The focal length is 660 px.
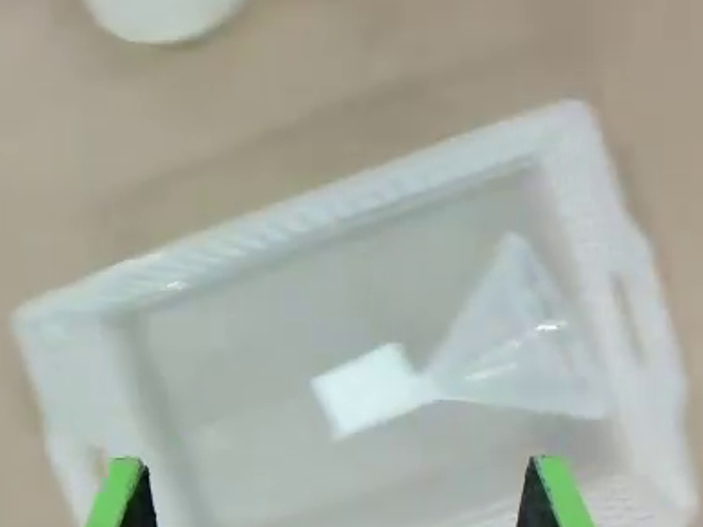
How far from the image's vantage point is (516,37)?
0.355 metres

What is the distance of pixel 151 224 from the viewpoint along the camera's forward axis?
0.369 meters

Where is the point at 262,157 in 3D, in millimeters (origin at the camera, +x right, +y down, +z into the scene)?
(-50, -60, 365)

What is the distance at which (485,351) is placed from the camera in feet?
1.175

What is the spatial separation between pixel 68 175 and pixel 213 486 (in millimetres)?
207

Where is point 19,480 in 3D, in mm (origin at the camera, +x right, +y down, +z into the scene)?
(-217, 141, 376)

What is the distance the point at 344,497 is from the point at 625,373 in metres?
0.178

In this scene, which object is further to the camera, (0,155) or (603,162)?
(0,155)

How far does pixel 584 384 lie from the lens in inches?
13.98

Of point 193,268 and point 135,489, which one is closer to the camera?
point 135,489

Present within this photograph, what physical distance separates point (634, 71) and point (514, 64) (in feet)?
0.239

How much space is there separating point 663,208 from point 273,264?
0.227 meters

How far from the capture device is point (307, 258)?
0.364m

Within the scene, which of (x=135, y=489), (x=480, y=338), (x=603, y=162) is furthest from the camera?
(x=480, y=338)

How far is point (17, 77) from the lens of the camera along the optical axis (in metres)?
0.375

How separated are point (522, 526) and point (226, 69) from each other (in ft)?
1.012

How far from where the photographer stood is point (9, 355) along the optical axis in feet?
1.232

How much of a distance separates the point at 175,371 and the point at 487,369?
0.179m

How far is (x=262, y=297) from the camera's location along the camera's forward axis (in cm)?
36.6

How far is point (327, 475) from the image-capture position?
0.364m

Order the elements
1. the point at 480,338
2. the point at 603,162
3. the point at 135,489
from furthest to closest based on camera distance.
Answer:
the point at 480,338 > the point at 603,162 > the point at 135,489

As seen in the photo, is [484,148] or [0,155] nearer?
[484,148]

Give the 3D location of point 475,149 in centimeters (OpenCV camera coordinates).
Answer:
(5.7, -5.2, 29.7)
